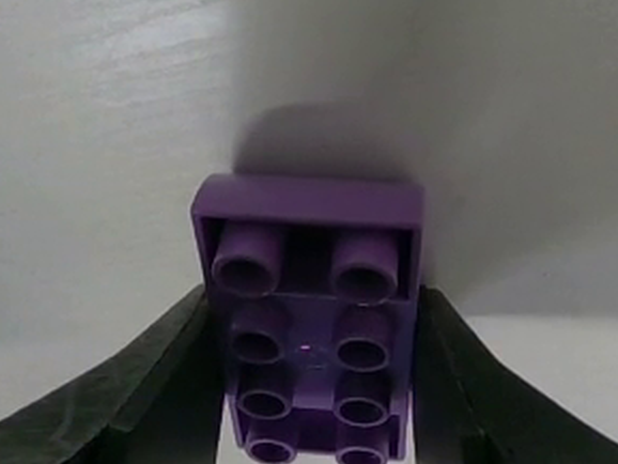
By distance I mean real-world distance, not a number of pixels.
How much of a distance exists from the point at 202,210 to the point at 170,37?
0.024m

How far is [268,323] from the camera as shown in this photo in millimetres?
128

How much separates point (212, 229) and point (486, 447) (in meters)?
0.059

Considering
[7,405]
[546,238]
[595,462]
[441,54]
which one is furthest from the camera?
[7,405]

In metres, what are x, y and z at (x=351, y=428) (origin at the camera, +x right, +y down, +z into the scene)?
(0.008, 0.034, 0.148)

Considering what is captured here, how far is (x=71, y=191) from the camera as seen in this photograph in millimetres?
142

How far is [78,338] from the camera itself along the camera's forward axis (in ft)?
0.575

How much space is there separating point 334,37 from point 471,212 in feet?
0.127

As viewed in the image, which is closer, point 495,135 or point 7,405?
point 495,135

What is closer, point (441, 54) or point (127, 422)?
point (127, 422)

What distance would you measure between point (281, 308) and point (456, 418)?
46mm

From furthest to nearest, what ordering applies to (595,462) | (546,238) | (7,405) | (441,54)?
(7,405)
(546,238)
(441,54)
(595,462)

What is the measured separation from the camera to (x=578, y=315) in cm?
14.9

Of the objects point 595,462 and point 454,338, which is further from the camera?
point 454,338

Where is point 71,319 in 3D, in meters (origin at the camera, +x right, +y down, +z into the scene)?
(-0.047, 0.017, 0.171)

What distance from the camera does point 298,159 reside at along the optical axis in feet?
0.425

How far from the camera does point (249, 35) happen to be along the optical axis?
11.3cm

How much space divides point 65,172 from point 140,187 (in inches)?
0.48

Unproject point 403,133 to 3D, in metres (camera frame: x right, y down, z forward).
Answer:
(0.014, -0.015, 0.123)

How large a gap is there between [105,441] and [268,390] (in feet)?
0.188

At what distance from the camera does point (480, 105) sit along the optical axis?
4.62 inches

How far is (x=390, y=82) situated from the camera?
4.57 inches

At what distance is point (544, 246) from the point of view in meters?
0.137
